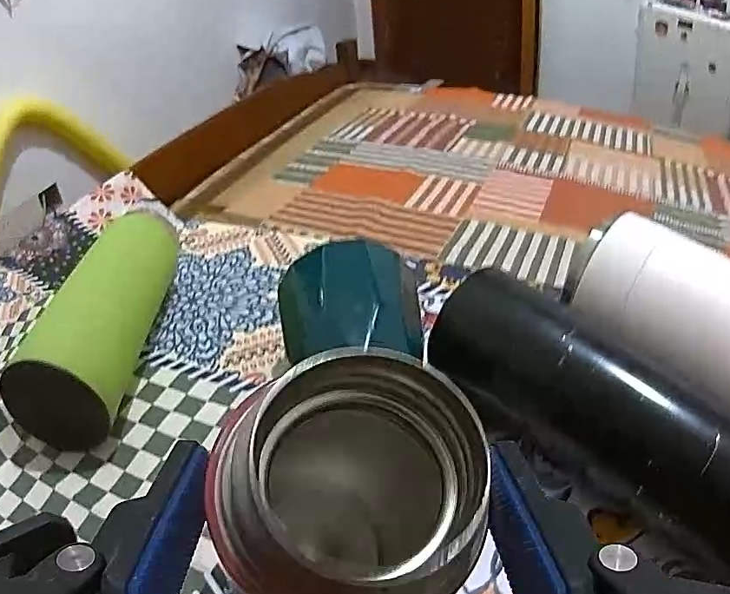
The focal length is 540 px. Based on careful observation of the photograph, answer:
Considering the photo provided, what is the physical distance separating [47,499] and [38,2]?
1.38 meters

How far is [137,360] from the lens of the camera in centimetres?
31.6

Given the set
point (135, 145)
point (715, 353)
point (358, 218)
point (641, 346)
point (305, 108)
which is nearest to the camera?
point (715, 353)

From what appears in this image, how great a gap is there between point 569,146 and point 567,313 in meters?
0.91

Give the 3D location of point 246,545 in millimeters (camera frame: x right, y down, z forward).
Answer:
(-23, 50, 98)

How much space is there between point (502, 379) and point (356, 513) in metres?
0.13

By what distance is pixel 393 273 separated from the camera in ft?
0.86

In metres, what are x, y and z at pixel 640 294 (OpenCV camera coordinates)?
(0.129, -0.002, 0.229)

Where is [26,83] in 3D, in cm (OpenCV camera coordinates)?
(-85.8, -56.0, 109.9)

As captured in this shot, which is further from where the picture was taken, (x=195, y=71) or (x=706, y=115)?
(x=195, y=71)

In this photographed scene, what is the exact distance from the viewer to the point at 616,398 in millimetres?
193

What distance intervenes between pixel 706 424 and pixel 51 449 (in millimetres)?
322

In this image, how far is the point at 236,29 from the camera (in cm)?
184.7

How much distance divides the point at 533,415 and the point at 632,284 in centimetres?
8.0

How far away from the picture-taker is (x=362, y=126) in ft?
3.77

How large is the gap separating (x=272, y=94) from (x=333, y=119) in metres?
0.16

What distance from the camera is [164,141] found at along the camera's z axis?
65.08 inches

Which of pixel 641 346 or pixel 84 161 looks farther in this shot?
pixel 84 161

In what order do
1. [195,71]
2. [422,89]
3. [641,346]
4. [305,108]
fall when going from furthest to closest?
1. [195,71]
2. [422,89]
3. [305,108]
4. [641,346]

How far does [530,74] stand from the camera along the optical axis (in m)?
1.96

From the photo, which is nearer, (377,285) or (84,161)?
(377,285)

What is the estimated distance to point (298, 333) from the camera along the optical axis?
24.8cm

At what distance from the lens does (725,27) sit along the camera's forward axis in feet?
4.00
